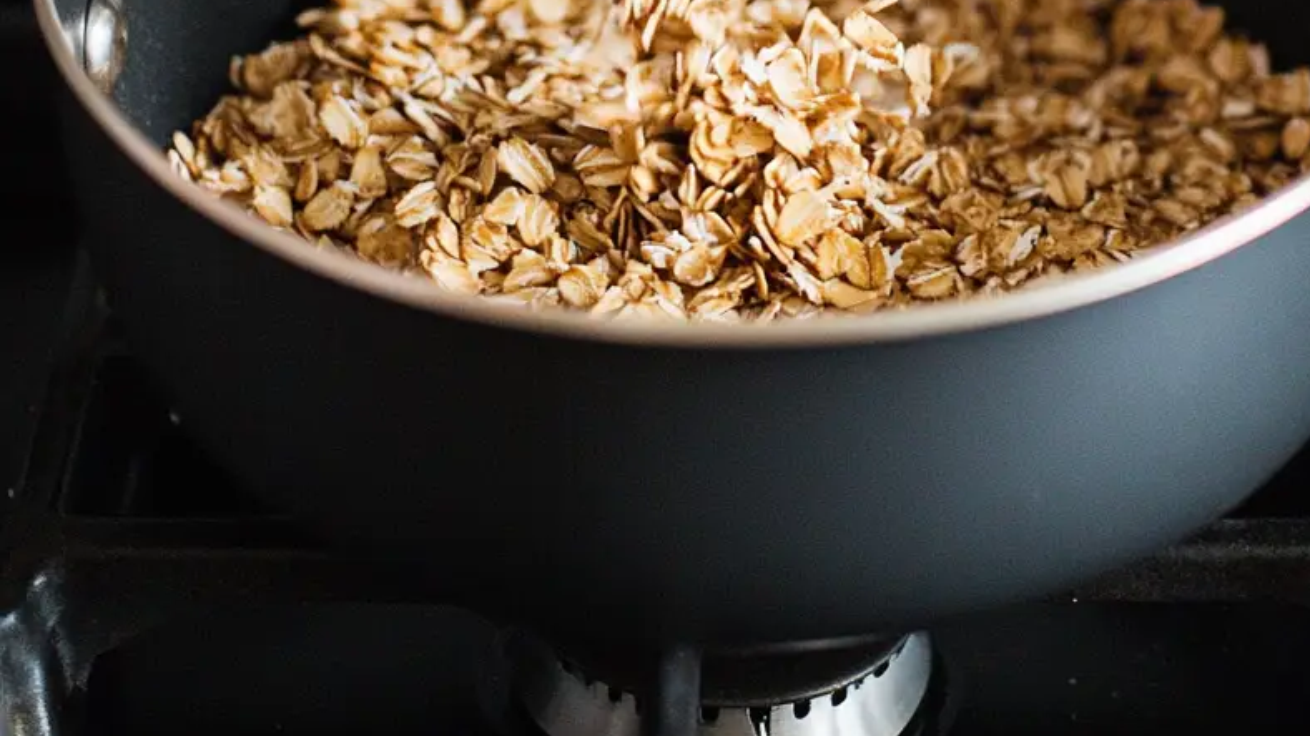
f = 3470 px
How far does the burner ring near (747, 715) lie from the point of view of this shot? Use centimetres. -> 53.3
